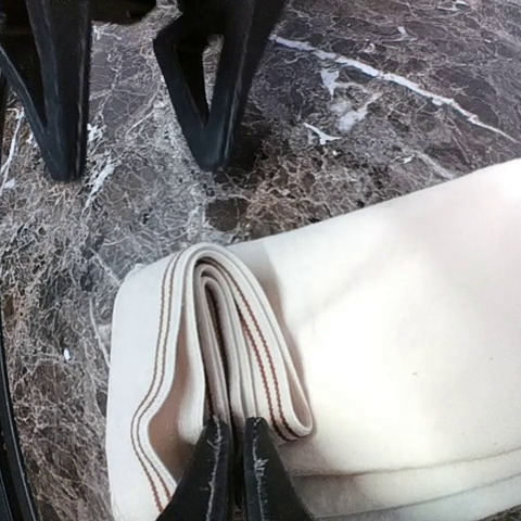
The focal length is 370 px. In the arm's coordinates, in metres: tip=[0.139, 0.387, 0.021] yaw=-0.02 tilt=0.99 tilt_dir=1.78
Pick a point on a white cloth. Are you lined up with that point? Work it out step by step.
White cloth: at (406, 335)
Going straight down, the gripper lands at: (234, 448)
Gap right in the image ≈ 0.049 m
Gap up in the image ≈ 0.027 m
Image right, in the arm's axes = (cos(yaw), sin(yaw)) = (cos(-0.02), sin(-0.02)) = (1.000, -0.020)
Image up, in the arm's axes = (-sin(yaw), cos(yaw)) = (0.020, 1.000)
Move = gap right × image right + gap up × image up = 0.049 × (1.000, -0.020) + 0.027 × (0.020, 1.000) = (0.050, 0.026) m
New position = tip + move = (0.139, 0.387) + (0.050, 0.026) = (0.189, 0.413) m
Length of the move = √(0.050² + 0.026²) = 0.056 m
Lined up (within 0.02 m)? 0.056 ≥ 0.02, so no
